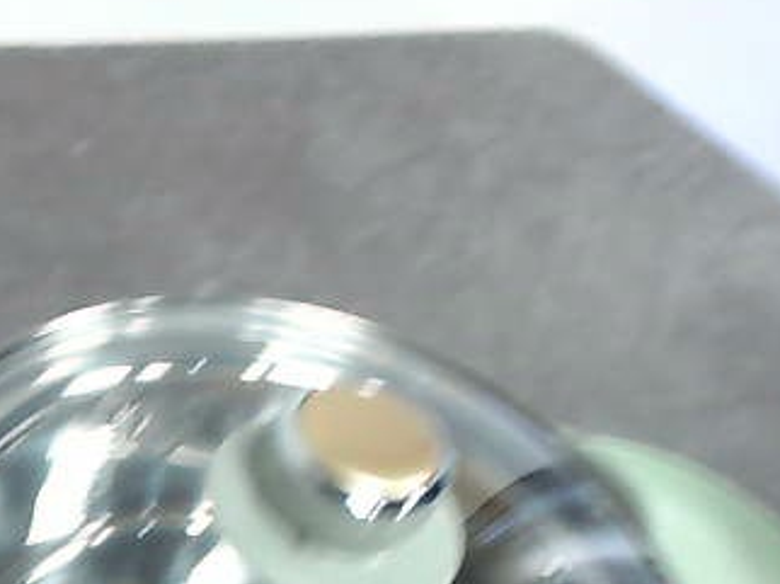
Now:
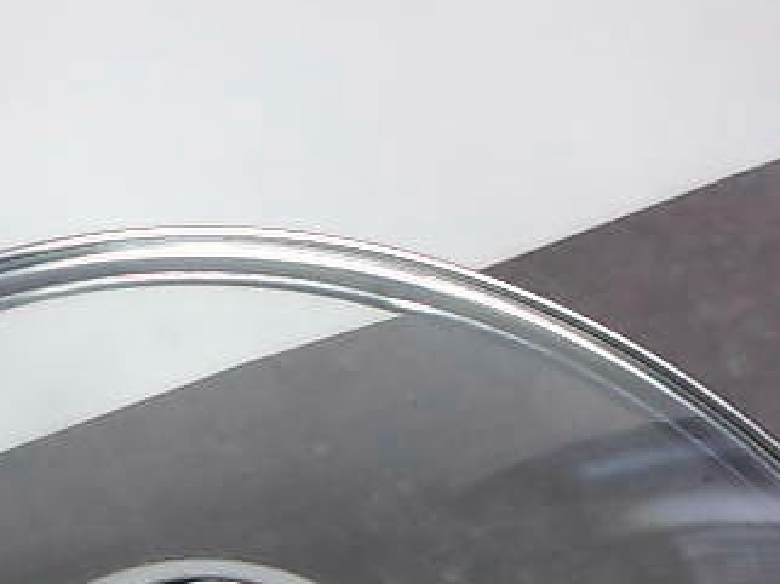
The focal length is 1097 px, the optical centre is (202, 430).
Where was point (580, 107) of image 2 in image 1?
out of view
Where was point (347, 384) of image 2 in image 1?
[114, 98]
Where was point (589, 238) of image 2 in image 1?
[365, 42]
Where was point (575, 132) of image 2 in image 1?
out of view
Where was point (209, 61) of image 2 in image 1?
out of view
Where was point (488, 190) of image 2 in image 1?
out of view
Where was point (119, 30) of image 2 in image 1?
out of view
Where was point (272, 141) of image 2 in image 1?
out of view
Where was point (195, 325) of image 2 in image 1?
out of view
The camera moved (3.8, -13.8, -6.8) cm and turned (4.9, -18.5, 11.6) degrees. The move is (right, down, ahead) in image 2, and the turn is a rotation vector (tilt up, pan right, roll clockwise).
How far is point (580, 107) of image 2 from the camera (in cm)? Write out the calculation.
In image 1: out of view, so can't triangulate
Depth by eye ≈ 86.7 cm
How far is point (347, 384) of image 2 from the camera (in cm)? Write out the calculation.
In image 1: (114, 98)
Lens distortion: small
With the camera's turn undone = (114, 98) rotated by (-4.9, 18.5, -11.6) degrees = (413, 182)
Parallax in y = 182 − 384 = -202 px
Pixels from centre = 182 − 430 = -248 px
Depth = (focal length × move down − pixels from centre × move ahead) ÷ parallax = (1097 × (-13.8) − (-248) × (-6.8)) ÷ (-202) = (-15138.6 − 1686.4) ÷ (-202) = -16825 ÷ (-202) = 83.3 cm
